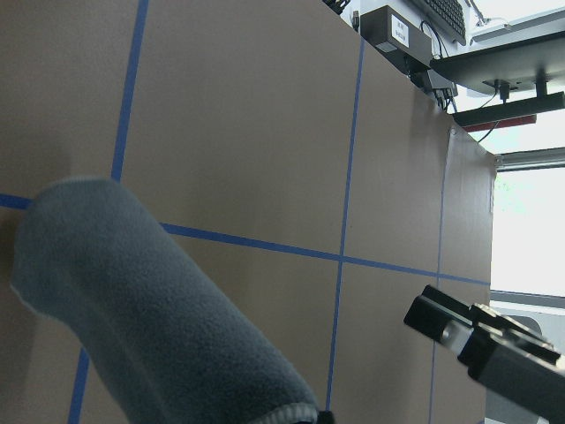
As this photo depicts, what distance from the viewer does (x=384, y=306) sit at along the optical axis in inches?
30.77

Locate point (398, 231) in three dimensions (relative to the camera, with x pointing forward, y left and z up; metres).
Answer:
(0.829, -0.233, -0.035)

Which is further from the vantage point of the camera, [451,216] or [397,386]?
[451,216]

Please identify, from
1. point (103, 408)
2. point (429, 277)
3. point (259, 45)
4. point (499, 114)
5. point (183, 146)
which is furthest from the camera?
point (499, 114)

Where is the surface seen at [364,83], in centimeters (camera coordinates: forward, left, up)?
(74.1, -14.6, 23.6)

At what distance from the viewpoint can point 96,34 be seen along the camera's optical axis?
390 millimetres

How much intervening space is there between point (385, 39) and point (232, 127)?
21.66 inches

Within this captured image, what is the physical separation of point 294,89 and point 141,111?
0.826 ft

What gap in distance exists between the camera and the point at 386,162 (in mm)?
794

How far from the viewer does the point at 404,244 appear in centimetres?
84.7

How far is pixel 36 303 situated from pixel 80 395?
12.0 cm

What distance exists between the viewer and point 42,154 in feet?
1.16

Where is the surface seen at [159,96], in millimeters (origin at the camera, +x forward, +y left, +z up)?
(437, 132, 125)

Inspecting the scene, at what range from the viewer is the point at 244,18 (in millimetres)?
530

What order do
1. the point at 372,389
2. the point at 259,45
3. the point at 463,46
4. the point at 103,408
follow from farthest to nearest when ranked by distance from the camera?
the point at 463,46
the point at 372,389
the point at 259,45
the point at 103,408

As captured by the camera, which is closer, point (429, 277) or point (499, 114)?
point (429, 277)

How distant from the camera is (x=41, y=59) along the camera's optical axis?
354mm

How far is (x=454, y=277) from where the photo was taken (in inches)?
41.00

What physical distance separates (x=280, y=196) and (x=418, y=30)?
68.6 centimetres

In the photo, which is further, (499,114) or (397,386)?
(499,114)

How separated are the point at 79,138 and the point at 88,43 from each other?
9.0 cm

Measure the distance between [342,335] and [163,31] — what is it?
513mm

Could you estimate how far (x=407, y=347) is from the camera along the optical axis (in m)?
0.85
